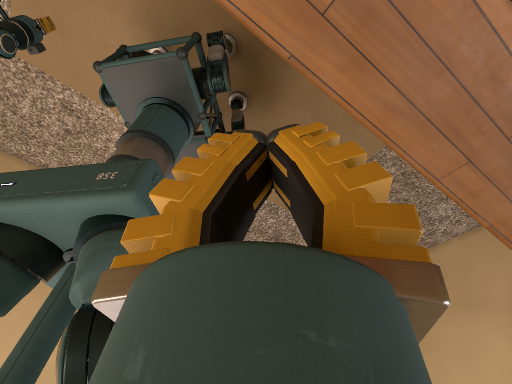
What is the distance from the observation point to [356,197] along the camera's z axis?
7.4 centimetres

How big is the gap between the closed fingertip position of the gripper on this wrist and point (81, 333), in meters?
0.327

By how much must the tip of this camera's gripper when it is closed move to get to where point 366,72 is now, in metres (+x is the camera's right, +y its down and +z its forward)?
(0.157, -0.167, 0.268)

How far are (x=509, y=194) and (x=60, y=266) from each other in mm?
917

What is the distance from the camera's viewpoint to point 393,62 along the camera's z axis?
374mm

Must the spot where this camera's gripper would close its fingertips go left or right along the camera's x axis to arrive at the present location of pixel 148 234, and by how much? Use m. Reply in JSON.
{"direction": "left", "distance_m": 0.038}

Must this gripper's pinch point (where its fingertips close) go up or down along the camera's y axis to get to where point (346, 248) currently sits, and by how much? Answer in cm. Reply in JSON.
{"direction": "down", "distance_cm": 2.4}

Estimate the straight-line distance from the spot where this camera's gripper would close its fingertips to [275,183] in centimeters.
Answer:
0.7

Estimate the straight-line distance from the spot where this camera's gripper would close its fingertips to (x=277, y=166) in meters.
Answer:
0.011

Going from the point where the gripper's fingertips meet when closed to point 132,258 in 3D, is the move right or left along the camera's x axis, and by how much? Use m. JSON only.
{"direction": "left", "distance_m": 0.040}

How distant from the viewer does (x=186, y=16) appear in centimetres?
108.7

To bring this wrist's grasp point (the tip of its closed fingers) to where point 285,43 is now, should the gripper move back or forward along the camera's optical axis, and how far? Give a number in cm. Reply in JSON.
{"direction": "forward", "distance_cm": 24.9}

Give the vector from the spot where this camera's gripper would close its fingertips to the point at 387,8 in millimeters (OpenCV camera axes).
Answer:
(161, -223, 214)

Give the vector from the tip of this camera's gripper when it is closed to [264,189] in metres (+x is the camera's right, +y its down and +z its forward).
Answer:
(-0.003, 0.009, 0.001)

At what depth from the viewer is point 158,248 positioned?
0.237 ft

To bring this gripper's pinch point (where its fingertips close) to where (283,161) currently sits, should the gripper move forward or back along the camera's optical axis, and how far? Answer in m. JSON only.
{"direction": "back", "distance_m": 0.019}

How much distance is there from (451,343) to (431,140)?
1.847 metres

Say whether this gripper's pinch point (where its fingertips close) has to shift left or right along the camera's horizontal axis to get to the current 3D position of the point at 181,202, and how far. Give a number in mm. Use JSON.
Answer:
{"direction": "left", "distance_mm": 31}

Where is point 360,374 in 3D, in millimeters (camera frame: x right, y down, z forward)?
(14, 24, 35)

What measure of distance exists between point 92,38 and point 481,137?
4.804ft
